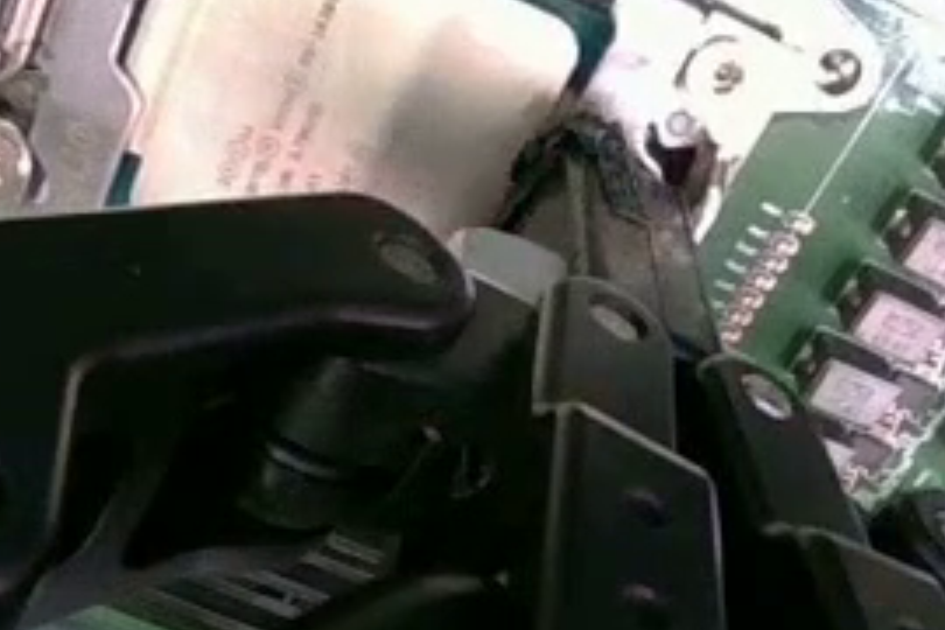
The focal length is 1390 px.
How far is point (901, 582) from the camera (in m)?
0.10
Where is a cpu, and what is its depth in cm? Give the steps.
Position in the image: (334, 64)
Opposite edges: (151, 20), (506, 168)
Span in pixels = sqrt((506 - 151)^2 + (168 - 20)^2) = 385 px
Actual span ≈ 4.2 cm
Depth = focal length * actual span / span in pixels = 1390 * 4.2 / 385 = 15.2 cm
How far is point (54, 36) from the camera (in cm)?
15.1
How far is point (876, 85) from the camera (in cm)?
15.6
